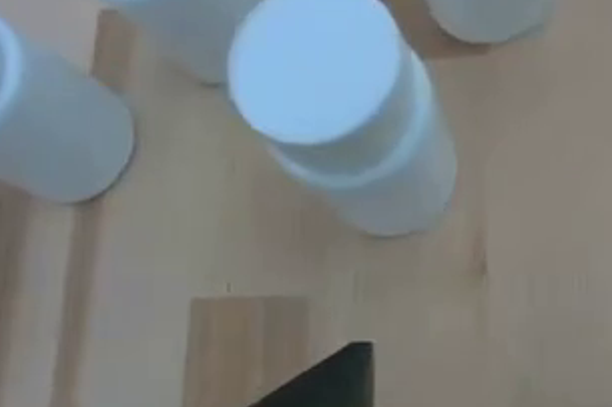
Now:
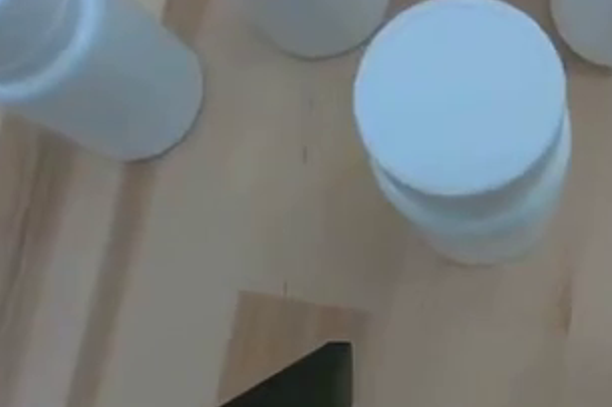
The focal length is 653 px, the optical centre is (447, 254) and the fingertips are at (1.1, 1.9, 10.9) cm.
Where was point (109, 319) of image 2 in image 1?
[76, 351]
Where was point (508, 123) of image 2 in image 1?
[358, 73]
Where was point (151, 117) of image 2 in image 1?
[86, 154]
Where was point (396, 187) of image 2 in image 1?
[284, 154]
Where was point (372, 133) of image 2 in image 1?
[247, 106]
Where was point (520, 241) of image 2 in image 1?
[420, 201]
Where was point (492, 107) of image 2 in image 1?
[343, 63]
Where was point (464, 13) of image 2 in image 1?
out of view
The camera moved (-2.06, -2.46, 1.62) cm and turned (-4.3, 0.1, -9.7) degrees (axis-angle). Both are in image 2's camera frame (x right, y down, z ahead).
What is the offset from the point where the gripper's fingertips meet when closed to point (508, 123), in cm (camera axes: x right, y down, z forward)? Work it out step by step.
Same point in image 1: (358, 73)
Lens distortion: small
Corrected for the turn = (358, 73) rotated by (4.3, -0.1, 9.7) degrees = (391, 6)
Disparity in x = 391 - 508 = -117 px
Pixels from centre = 391 - 447 = -56 px
Depth = (focal length * move right - pixels from centre * move ahead) / disparity = (653 * (-2.06) - (-56) * 1.62) / (-117) = (-1345.18 - (-90.72)) / (-117) = -1254.46 / (-117) = 10.7 cm
Right of the camera = (x - centre x) * depth / focal length = (508 - 447) * 10.7 / 653 = 1.0 cm
Down from the camera = (y - centre y) * depth / focal length = (123 - 254) * 10.7 / 653 = -2.1 cm
Offset = (right, down, depth) - fingertips = (1.0, -2.1, 10.7) - (1.1, 1.9, 10.9) = (-0.1, -4.0, -0.2) cm
Between the fingers? no
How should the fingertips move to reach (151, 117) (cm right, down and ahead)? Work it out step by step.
Same point in image 1: (86, 154)
Lens distortion: small
Corrected for the turn = (86, 154) rotated by (4.3, -0.1, 9.7) degrees = (105, 42)
Disparity in y = 42 - 117 = -75 px
Pixels from centre = 42 - 254 = -212 px
Depth = (focal length * move down - pixels from centre * move ahead) / disparity = (653 * (-2.46) - (-212) * 1.62) / (-75) = (-1606.38 - (-343.44)) / (-75) = -1262.94 / (-75) = 16.8 cm
Right of the camera = (x - centre x) * depth / focal length = (151 - 447) * 16.8 / 653 = -7.6 cm
Down from the camera = (y - centre y) * depth / focal length = (117 - 254) * 16.8 / 653 = -3.5 cm
Offset = (right, down, depth) - fingertips = (-7.6, -3.5, 16.8) - (1.1, 1.9, 10.9) = (-8.7, -5.4, 5.9) cm
Between the fingers? no
